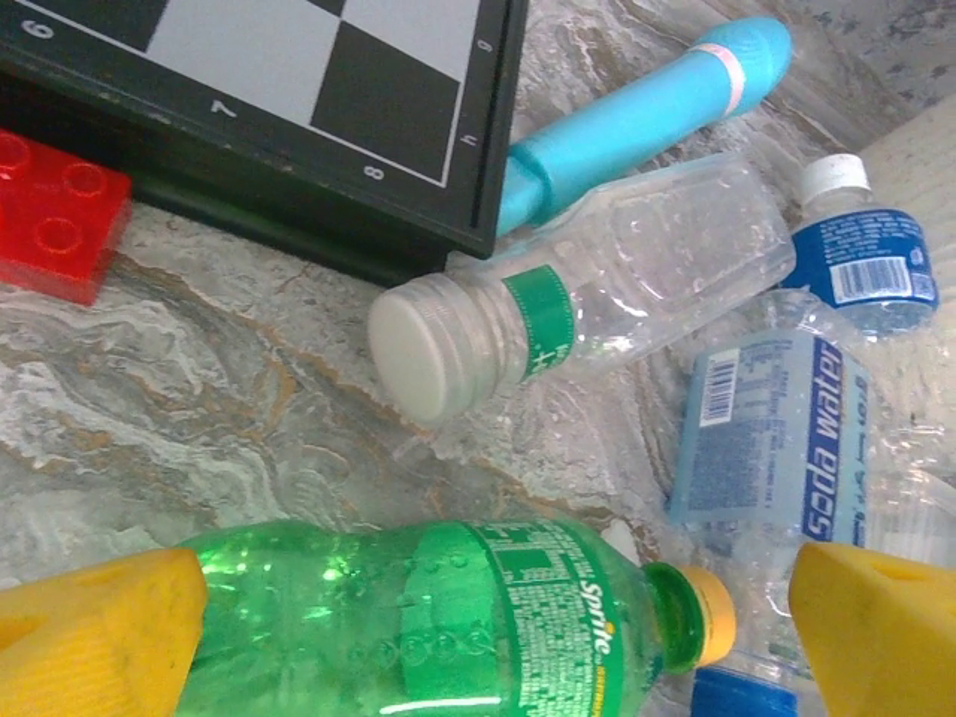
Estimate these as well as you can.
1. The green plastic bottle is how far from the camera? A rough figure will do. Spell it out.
Thirteen centimetres.
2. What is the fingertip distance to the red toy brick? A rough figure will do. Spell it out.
Fourteen centimetres.
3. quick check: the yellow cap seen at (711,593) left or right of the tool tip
Right.
